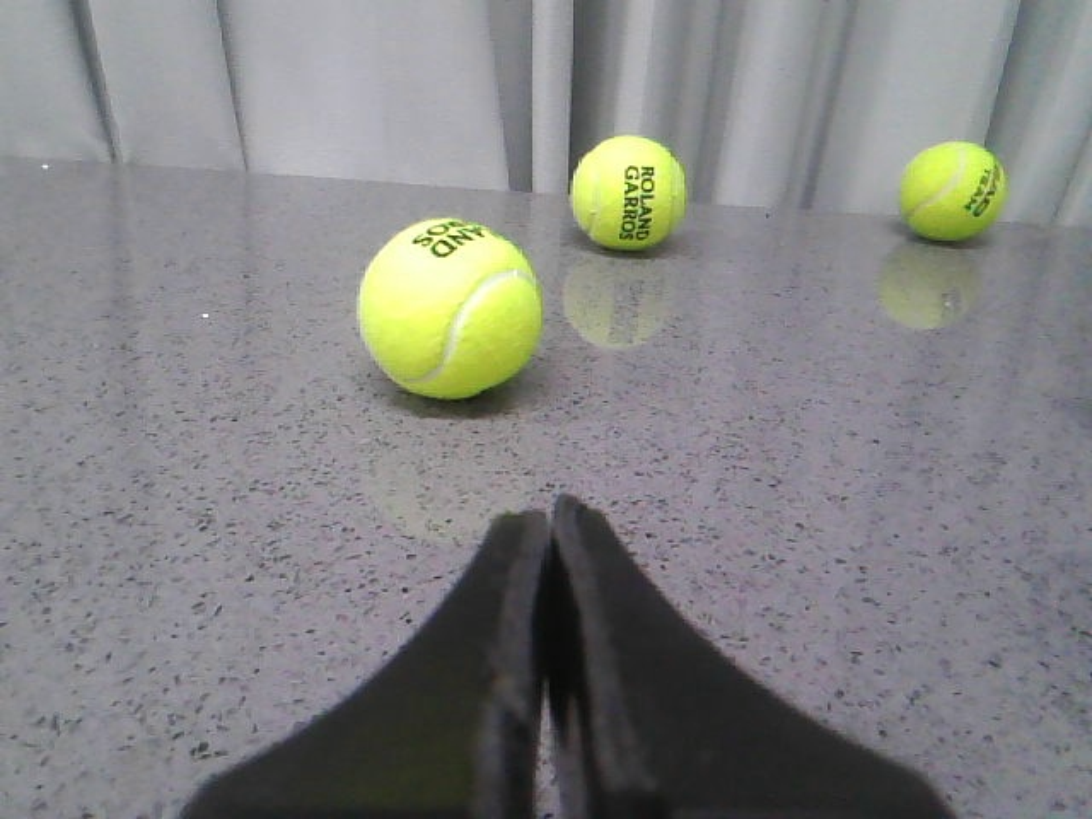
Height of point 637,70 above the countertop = 9 centimetres.
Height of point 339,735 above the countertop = 10 centimetres.
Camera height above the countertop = 15 centimetres.
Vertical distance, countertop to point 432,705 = 10 centimetres.
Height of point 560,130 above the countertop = 4 centimetres.
